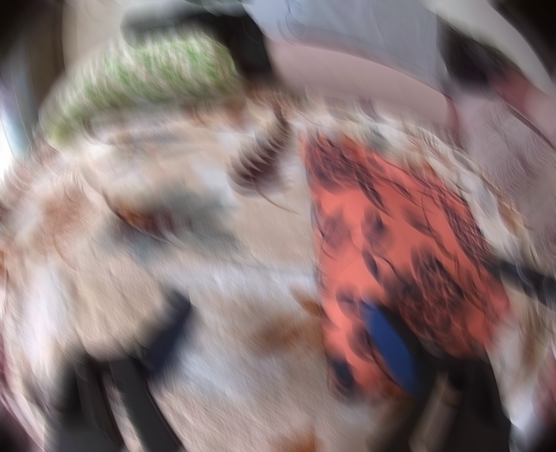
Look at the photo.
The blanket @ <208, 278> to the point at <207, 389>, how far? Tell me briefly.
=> Estimated: 8.2 centimeters.
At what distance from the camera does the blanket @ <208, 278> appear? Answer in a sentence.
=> I'd say 15.5 centimeters.
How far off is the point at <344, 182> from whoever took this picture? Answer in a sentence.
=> Its depth is about 17.1 centimeters.
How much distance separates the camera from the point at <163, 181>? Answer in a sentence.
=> The depth is 22.2 centimeters.
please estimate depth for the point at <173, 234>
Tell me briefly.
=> Looks like 16.1 centimeters.
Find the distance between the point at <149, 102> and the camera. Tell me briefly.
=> Roughly 32.6 centimeters from the viewpoint.
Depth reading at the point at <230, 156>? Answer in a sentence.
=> Its depth is about 26.7 centimeters.
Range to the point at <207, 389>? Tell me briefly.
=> Estimated at 10.6 centimeters.
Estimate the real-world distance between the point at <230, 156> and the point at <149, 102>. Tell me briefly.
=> Just about 28.5 centimeters.
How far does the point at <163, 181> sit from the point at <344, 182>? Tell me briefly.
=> approx 20.1 centimeters
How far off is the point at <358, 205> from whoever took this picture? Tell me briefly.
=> Looks like 15.3 centimeters.
